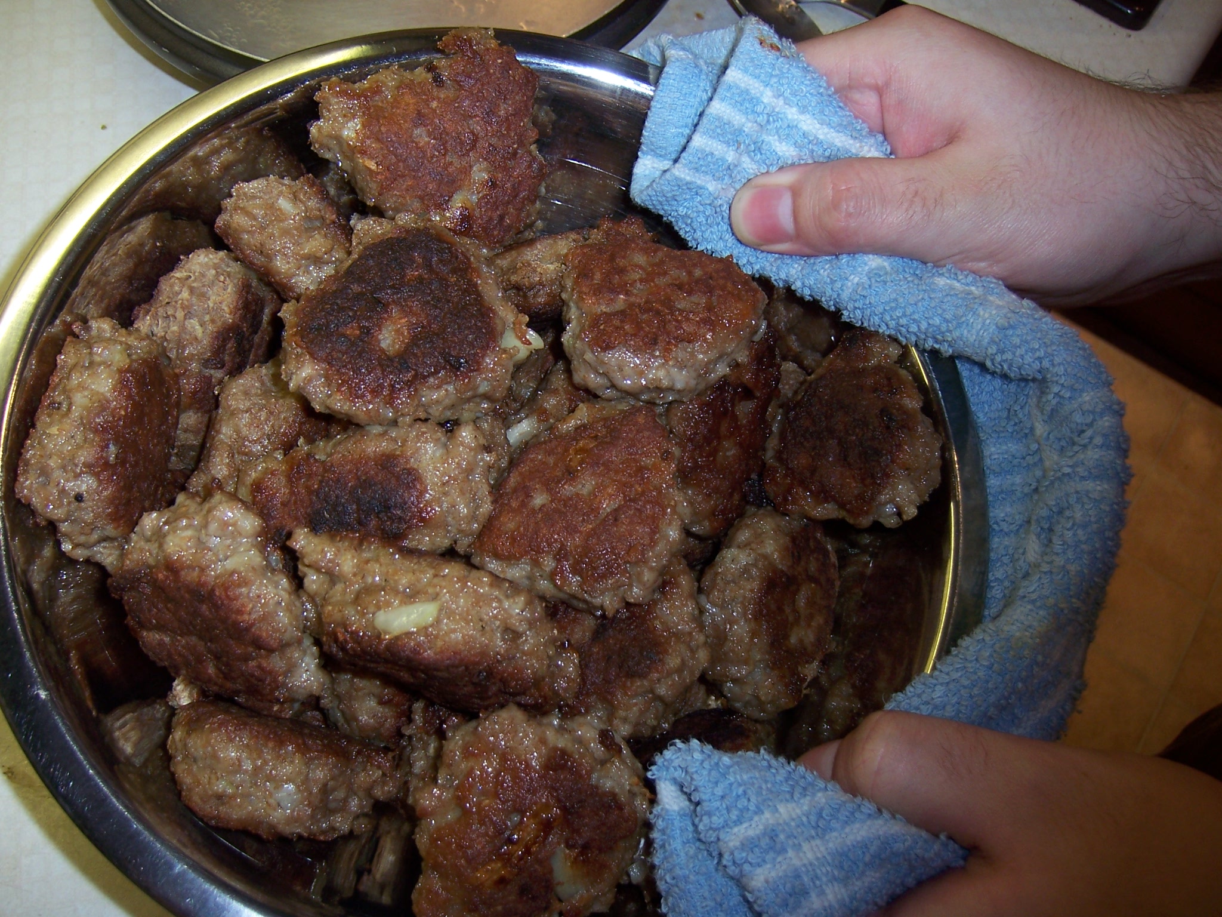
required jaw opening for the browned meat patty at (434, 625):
3.7 centimeters.
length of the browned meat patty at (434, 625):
8.2 centimeters.
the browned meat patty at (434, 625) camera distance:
25.9 centimeters.
